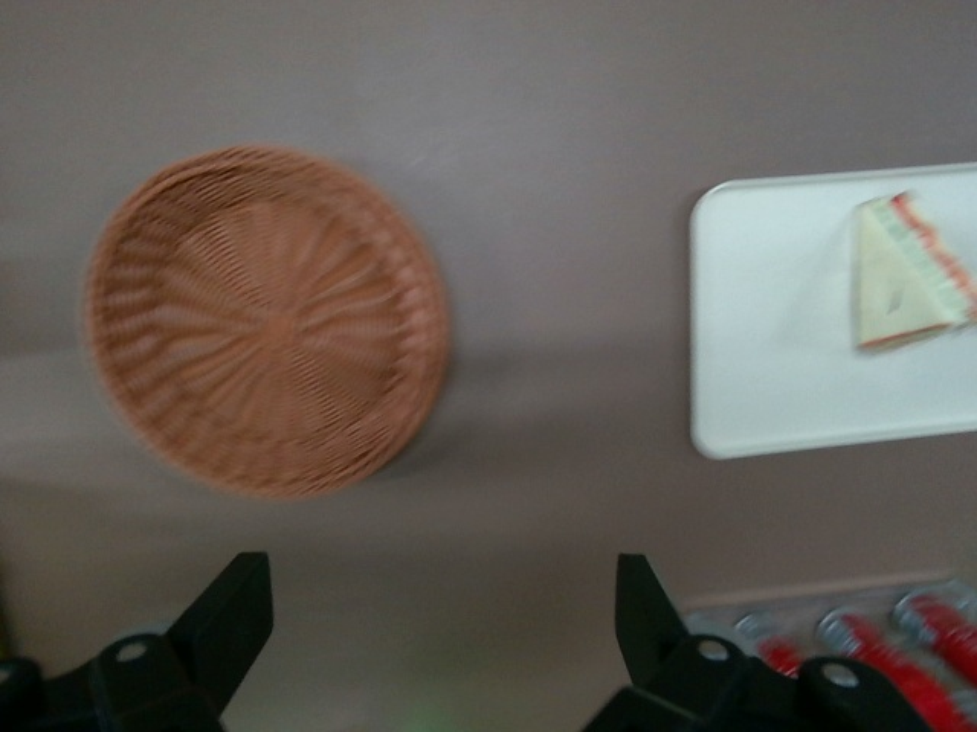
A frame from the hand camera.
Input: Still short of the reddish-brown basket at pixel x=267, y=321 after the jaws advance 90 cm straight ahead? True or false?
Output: False
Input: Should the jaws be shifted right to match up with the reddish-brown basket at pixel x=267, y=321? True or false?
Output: False
